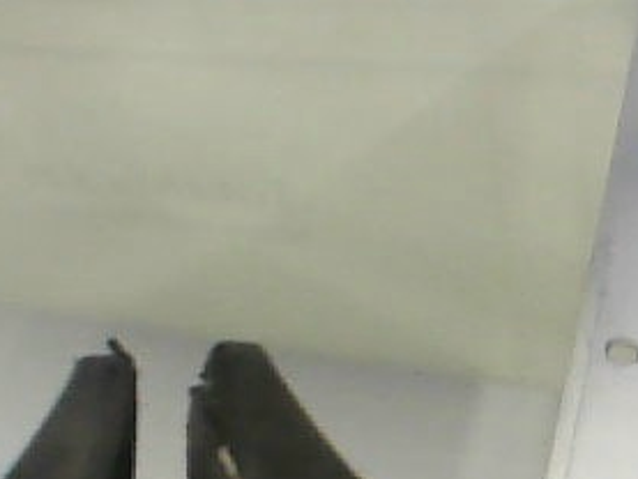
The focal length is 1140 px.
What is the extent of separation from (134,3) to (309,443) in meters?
0.276

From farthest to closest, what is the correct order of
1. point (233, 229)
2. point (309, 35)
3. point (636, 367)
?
1. point (233, 229)
2. point (309, 35)
3. point (636, 367)

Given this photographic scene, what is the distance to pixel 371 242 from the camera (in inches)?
15.68

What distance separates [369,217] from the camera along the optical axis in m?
0.389

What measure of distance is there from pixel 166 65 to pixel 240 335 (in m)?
0.140

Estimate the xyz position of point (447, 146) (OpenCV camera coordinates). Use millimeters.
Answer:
(39, -29, 350)

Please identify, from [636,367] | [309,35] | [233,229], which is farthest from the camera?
[233,229]

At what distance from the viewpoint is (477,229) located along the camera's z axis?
37.6cm

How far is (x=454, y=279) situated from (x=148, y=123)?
11.9 centimetres

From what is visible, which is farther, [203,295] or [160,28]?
[203,295]

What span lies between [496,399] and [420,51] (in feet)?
0.529

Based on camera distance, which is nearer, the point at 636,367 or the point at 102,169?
the point at 636,367

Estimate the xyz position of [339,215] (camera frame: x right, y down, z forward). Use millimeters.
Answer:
(7, -8, 393)

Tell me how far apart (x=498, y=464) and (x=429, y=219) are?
0.334 ft

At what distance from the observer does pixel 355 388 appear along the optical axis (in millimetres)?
448

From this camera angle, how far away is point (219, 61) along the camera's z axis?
358 millimetres

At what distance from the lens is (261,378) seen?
0.110 meters

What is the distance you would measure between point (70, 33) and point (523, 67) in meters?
0.148

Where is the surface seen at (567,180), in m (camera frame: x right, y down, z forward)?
(0.074, -0.018, 0.345)

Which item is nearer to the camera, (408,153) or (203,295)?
(408,153)

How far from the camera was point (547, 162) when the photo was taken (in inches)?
13.49

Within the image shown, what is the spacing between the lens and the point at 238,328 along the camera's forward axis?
1.531 ft

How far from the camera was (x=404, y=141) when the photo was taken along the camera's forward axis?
35.7 centimetres
